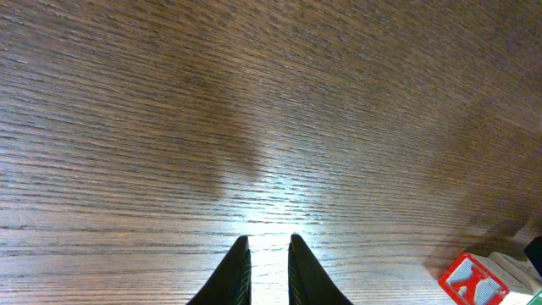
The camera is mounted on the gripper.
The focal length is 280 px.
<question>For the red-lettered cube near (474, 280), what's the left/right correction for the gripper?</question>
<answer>12.8 cm to the right.</answer>
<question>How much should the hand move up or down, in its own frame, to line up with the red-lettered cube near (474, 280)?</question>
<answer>7.5 cm down.</answer>
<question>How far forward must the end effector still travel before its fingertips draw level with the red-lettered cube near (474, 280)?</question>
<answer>4.8 cm.</answer>
